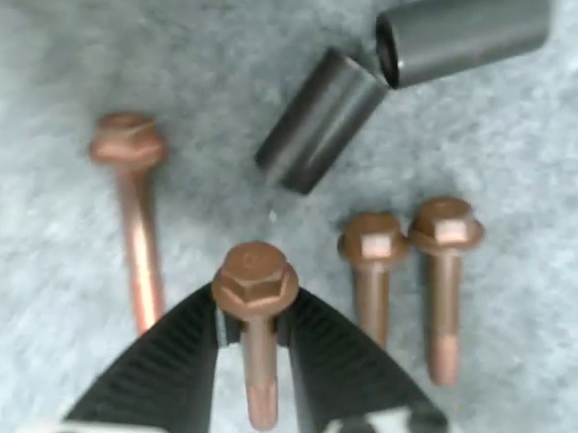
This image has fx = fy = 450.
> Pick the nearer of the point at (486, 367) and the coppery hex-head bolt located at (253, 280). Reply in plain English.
Comparing how far the point at (486, 367) and the coppery hex-head bolt located at (253, 280) are from the camera, the nearer is the coppery hex-head bolt located at (253, 280).
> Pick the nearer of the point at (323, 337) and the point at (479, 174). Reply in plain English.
Comparing how far the point at (323, 337) and the point at (479, 174) are from the camera, the nearer is the point at (323, 337).
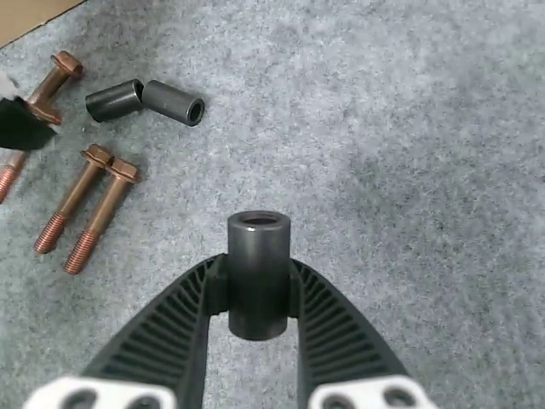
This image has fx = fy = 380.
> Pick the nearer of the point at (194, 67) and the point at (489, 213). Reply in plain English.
Comparing how far the point at (194, 67) and the point at (489, 213) are from the camera, the nearer is the point at (489, 213).
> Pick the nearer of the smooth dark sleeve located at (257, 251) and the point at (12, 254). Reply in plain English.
Comparing how far the smooth dark sleeve located at (257, 251) and the point at (12, 254) are from the camera, the nearer is the smooth dark sleeve located at (257, 251).
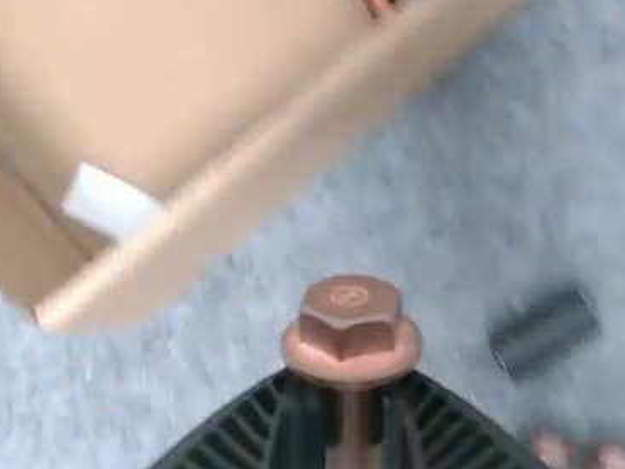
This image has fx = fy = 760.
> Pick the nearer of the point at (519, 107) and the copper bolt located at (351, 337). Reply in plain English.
Comparing how far the point at (519, 107) and the copper bolt located at (351, 337) are from the camera, the nearer is the copper bolt located at (351, 337).
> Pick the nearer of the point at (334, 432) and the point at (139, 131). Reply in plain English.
Comparing how far the point at (334, 432) and the point at (139, 131) are from the camera, the nearer is the point at (334, 432).
